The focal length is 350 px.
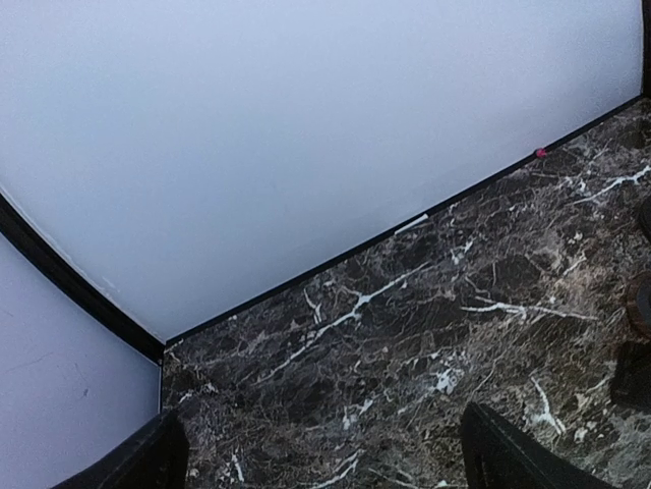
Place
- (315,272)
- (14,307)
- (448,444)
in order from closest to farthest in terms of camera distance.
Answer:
1. (448,444)
2. (14,307)
3. (315,272)

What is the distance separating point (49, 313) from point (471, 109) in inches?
27.57

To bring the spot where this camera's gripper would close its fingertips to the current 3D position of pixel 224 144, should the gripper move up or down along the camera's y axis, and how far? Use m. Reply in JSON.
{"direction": "up", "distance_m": 0.183}

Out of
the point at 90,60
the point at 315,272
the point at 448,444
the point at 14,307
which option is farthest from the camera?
the point at 315,272

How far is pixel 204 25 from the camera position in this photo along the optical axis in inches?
12.97

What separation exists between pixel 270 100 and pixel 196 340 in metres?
0.39

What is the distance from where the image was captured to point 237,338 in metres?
0.51

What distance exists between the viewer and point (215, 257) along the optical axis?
1.700 feet

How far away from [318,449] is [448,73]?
506 millimetres

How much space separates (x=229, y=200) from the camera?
469mm

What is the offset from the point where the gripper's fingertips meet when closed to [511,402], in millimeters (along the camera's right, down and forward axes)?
(193, 104, 198)

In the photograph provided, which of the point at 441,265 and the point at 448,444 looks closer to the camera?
the point at 448,444

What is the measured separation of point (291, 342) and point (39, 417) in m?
0.36

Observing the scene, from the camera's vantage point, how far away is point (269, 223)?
506 mm

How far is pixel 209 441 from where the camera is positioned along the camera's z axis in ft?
1.31

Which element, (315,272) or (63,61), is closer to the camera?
(63,61)

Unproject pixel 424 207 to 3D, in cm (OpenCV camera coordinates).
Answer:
(17.5, -6.3, 55.0)

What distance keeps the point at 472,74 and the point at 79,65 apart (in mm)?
523

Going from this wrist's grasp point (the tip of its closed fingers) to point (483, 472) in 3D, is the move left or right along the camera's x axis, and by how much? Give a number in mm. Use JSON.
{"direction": "right", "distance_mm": 44}

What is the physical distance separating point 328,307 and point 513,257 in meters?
0.26

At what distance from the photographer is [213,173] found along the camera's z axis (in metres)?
0.44

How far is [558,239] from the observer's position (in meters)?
0.39

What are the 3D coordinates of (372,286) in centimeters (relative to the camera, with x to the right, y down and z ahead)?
(7.6, 5.6, 47.4)

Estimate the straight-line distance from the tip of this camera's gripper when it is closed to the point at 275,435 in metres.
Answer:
0.34

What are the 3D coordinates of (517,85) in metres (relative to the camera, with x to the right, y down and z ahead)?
(0.317, -0.254, 0.451)

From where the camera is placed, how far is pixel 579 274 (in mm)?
341

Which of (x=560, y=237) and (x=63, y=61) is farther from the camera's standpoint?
(x=560, y=237)
